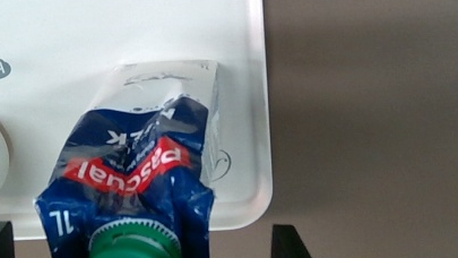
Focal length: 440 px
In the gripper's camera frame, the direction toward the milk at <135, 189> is up.
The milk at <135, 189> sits 15.8 cm from the camera.
